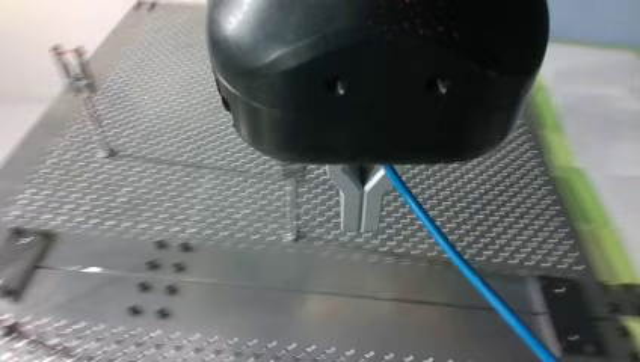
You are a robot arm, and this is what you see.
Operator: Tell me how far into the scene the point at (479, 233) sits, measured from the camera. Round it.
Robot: 60 centimetres.
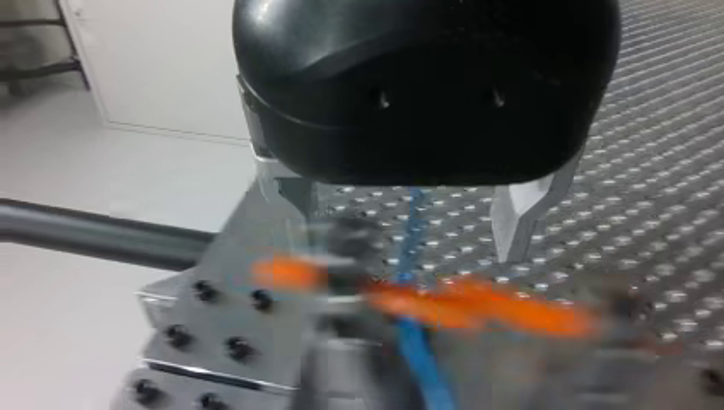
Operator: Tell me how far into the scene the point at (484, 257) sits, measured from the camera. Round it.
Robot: 30 centimetres.
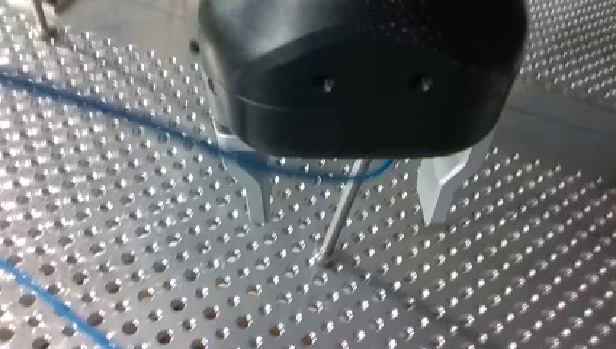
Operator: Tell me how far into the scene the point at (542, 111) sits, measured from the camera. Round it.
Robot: 45 centimetres.
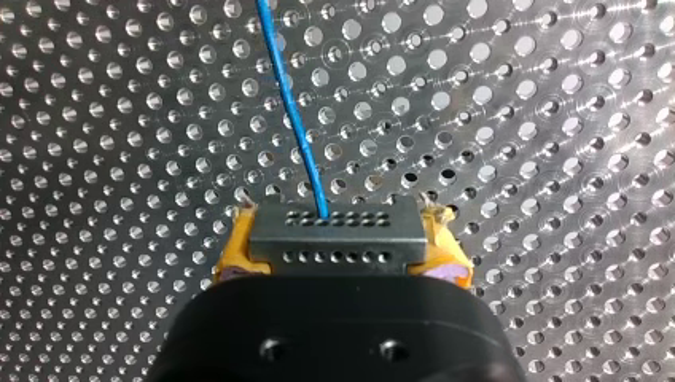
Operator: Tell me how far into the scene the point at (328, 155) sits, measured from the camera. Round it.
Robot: 27 centimetres.
